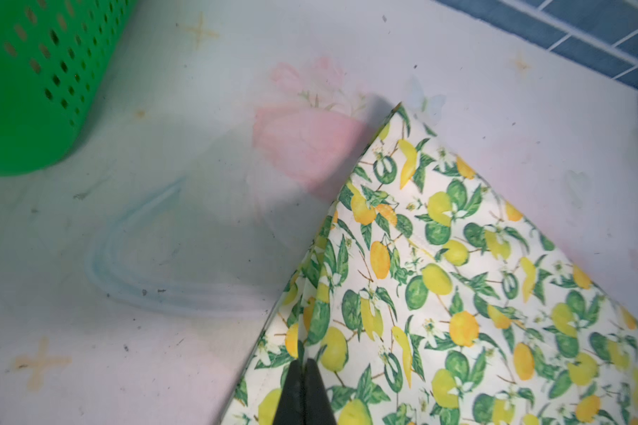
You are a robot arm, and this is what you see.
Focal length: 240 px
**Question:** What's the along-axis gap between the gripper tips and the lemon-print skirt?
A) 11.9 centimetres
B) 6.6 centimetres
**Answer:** B)

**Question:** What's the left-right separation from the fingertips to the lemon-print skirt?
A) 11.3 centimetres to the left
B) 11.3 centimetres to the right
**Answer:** B)

